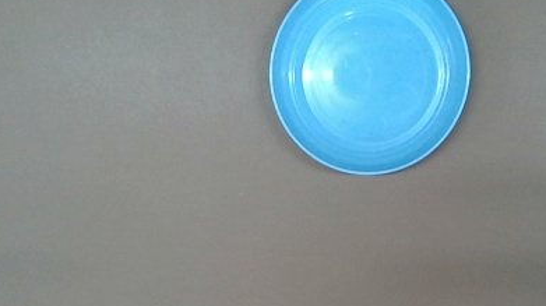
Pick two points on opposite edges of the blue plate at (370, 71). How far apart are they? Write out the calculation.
True size ≈ 20.0 cm
Opposite edges: (298, 0), (441, 143)
Size in the image = √((441 - 298)² + (143 - 0)²) = 202 px
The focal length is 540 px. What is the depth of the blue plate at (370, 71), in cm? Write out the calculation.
Depth = focal length × true size / size in the image = 540 × 20.0 / 202 = 53.5 cm
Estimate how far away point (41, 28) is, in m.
0.567
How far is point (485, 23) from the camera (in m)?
0.545
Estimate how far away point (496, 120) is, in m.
0.565
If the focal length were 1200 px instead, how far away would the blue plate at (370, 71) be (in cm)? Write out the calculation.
Depth = focal length × true size / size in the image = 1200 × 20.0 / 202 = 118.8 cm
